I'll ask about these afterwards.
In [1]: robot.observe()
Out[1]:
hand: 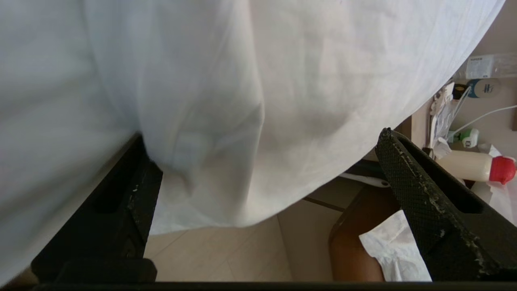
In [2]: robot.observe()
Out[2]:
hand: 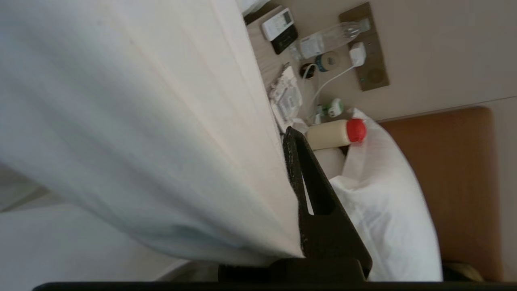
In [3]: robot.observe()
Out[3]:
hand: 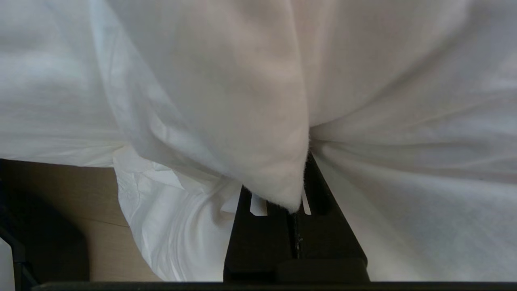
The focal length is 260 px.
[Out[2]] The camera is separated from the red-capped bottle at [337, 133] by 80cm.
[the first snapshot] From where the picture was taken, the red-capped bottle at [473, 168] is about 74cm away.
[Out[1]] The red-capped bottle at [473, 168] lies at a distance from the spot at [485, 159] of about 4cm.
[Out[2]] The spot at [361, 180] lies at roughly 63cm from the camera.
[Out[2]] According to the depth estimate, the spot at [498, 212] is 87cm from the camera.
